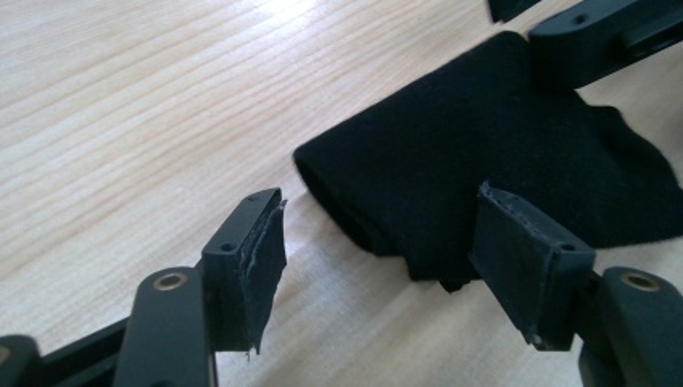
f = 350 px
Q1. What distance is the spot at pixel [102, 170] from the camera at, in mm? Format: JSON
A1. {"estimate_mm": 137}

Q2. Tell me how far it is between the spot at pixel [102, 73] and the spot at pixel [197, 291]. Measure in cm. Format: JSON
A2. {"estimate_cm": 15.1}

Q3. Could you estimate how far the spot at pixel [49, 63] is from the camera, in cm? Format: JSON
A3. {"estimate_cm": 15.9}

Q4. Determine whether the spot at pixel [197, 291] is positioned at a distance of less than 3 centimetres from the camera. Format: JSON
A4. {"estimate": false}

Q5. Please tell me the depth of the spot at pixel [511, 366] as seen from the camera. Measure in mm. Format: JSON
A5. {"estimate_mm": 115}

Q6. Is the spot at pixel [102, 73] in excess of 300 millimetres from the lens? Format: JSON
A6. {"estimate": false}

